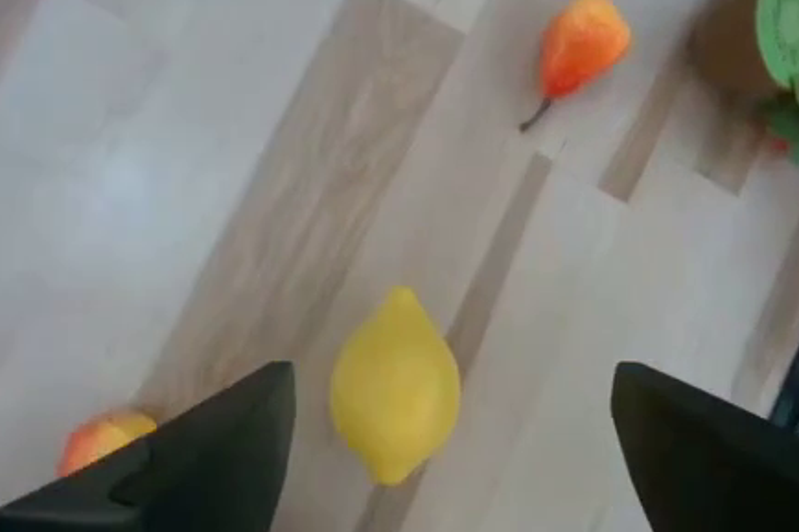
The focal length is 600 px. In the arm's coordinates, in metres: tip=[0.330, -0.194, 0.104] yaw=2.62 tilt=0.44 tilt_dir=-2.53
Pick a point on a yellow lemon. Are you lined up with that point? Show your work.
Yellow lemon: pixel (393, 385)
Going straight down, the gripper lands at: (393, 356)
Offset right in the picture: about -0.001 m
Offset up in the picture: about -0.009 m
Picture right, in the arm's axes = (cos(yaw), sin(yaw)) = (cos(2.62), sin(2.62)) = (-0.867, 0.498)
Picture up, in the arm's axes = (-sin(yaw), cos(yaw)) = (-0.498, -0.867)
Move = offset right * picture right + offset up * picture up = -0.001 * (-0.867, 0.498) + (-0.009) * (-0.498, -0.867) = (0.005, 0.007) m
Target = tip + move = (0.330, -0.194) + (0.005, 0.007) = (0.335, -0.187) m
Distance to move = sqrt(0.005^2 + 0.007^2) = 0.009 m
Lined up (within 0.02 m)? 0.009 < 0.02, so yes
